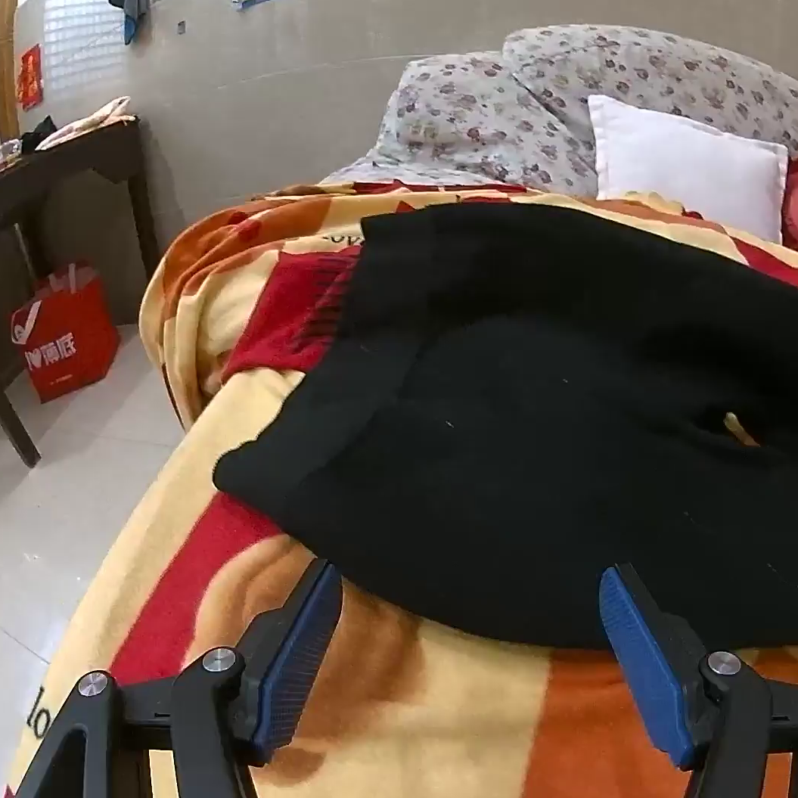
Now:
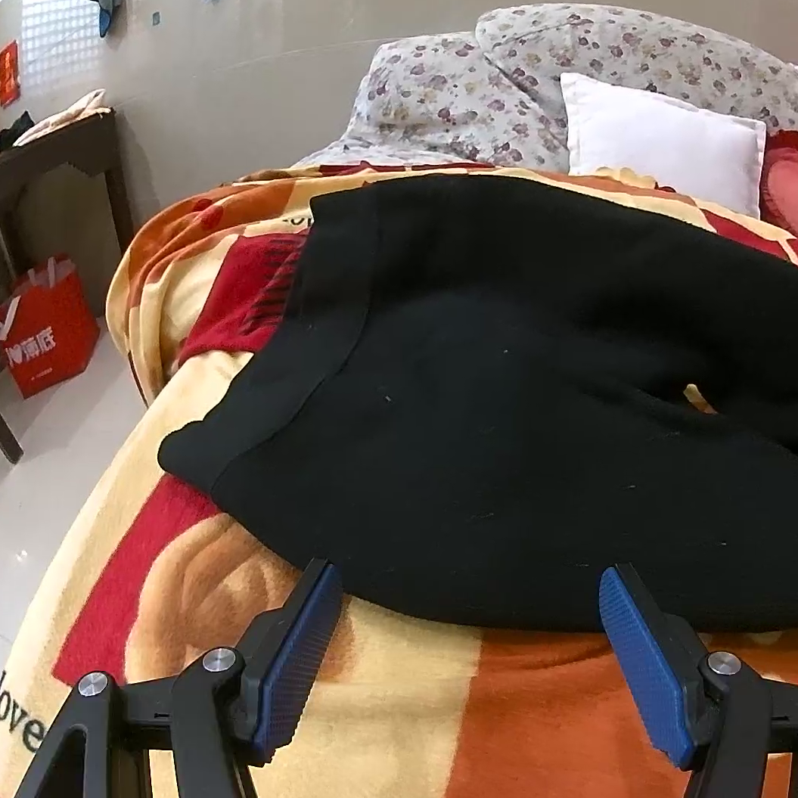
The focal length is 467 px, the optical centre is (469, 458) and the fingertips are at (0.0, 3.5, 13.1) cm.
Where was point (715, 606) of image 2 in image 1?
[761, 624]
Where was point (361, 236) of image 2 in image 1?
[415, 260]
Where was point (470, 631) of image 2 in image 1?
[541, 651]
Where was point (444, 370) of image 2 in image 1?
[505, 398]
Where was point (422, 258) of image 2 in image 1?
[476, 283]
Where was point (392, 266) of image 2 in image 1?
[446, 291]
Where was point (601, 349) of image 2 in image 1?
[650, 380]
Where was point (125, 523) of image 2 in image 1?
[178, 539]
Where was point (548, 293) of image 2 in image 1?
[599, 324]
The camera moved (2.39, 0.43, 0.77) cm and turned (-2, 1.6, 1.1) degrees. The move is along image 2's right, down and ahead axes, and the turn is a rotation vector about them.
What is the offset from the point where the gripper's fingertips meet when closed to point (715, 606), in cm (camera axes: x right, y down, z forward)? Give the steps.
Same point in image 1: (761, 624)
Lens distortion: too large to triangulate
Estimated depth ≈ 15.3 cm
Right of the camera ≈ 9.3 cm
Down from the camera ≈ 5.6 cm
Offset = (right, down, depth) - fingertips = (9.3, 5.6, 15.3) - (0.0, 3.5, 13.1) = (9.3, 2.1, 2.2) cm
Between the fingers? no
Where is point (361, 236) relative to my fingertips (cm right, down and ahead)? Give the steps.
Same point in image 1: (415, 260)
Lens distortion: too large to triangulate
Estimated depth ≈ 27.8 cm
Right of the camera ≈ -7.1 cm
Down from the camera ≈ -14.6 cm
Offset = (right, down, depth) - fingertips = (-7.1, -14.6, 27.8) - (0.0, 3.5, 13.1) = (-7.1, -18.1, 14.7) cm
Between the fingers? no
